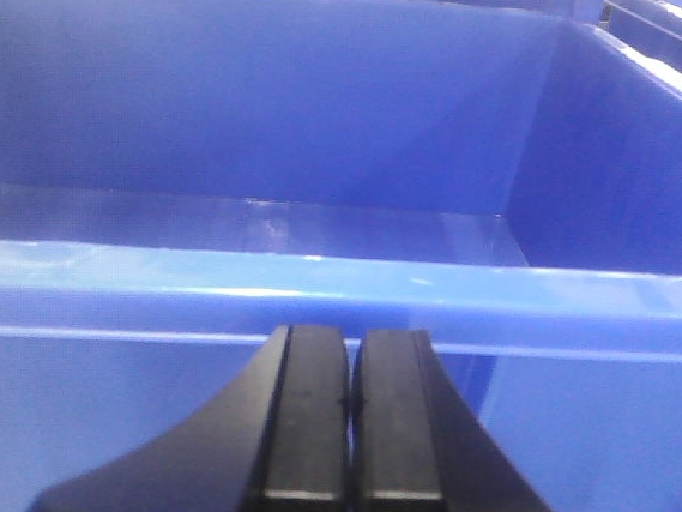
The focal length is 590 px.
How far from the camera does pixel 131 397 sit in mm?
163

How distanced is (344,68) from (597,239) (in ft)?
0.68

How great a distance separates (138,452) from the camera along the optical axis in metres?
0.07

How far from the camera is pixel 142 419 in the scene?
0.17 metres

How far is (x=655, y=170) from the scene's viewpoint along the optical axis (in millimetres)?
300

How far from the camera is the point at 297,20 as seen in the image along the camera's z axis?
0.40m

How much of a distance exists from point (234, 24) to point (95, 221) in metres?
0.17

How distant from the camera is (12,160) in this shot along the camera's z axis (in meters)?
0.45

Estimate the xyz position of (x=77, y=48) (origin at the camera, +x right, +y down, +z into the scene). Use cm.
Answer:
(-18.2, -14.3, 40.4)

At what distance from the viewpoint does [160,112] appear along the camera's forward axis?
43.1 centimetres

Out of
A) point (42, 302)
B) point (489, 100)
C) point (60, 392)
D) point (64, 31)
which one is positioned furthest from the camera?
point (489, 100)

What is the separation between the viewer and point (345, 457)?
3.39 inches

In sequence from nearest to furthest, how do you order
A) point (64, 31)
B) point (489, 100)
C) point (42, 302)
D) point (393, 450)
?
point (393, 450), point (42, 302), point (64, 31), point (489, 100)

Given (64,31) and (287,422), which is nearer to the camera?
(287,422)

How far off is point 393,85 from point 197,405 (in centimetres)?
31.7

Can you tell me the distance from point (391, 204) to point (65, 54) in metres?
0.26

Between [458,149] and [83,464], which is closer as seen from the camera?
[83,464]

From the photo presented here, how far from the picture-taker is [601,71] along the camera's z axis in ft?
1.18

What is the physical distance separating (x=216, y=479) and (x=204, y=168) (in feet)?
1.34

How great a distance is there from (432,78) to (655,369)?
12.26 inches

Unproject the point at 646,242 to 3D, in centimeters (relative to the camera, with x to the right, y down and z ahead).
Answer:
(15.4, -0.7, 30.2)

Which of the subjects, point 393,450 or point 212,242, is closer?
point 393,450

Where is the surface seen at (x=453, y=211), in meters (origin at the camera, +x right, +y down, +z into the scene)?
(0.093, -0.037, 0.487)
